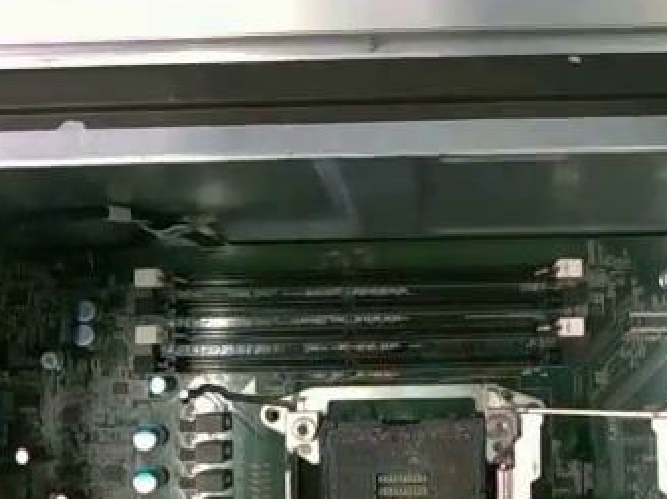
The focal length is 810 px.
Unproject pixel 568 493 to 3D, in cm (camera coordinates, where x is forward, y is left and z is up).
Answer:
(27.7, -8.4, -8.8)

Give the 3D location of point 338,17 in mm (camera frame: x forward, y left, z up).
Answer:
(340, -3, 96)

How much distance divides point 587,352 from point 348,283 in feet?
0.297

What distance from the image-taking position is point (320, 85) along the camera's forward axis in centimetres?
15.0

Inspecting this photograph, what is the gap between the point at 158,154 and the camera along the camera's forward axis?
0.502 ft

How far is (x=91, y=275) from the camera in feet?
1.007

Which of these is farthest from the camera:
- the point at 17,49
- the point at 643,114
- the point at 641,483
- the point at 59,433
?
the point at 17,49

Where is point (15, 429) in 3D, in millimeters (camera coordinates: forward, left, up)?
(301, 117, -67)

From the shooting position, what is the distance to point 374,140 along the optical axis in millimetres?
149

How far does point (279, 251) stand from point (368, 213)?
5.6 centimetres

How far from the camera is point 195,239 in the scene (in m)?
0.298

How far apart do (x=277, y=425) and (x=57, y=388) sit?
0.273 ft

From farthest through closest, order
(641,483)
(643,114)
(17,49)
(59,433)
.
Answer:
(17,49) → (59,433) → (641,483) → (643,114)

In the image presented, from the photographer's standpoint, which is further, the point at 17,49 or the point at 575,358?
the point at 17,49

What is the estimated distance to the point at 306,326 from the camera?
294mm

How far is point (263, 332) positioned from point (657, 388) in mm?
145

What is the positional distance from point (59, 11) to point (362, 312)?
184mm

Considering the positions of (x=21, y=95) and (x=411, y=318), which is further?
(x=411, y=318)

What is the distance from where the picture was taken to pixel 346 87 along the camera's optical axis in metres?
0.150

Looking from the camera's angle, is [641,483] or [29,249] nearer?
[641,483]

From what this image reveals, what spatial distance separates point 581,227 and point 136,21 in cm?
20.2

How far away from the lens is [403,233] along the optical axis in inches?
11.44

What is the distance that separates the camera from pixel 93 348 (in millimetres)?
302
